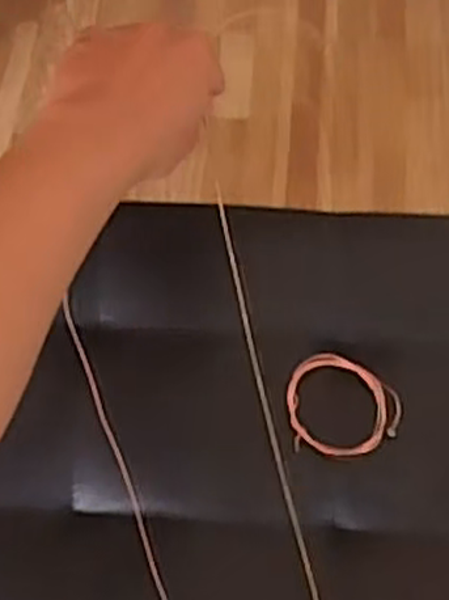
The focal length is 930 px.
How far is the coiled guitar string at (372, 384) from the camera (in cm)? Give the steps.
Edge pixels: (285, 406), (403, 406)
Actual size ≈ 6.4 cm
Size in the image = 403 - 285 = 118 px
Depth = focal length * actual size / size in the image = 930 * 6.4 / 118 = 50.4 cm
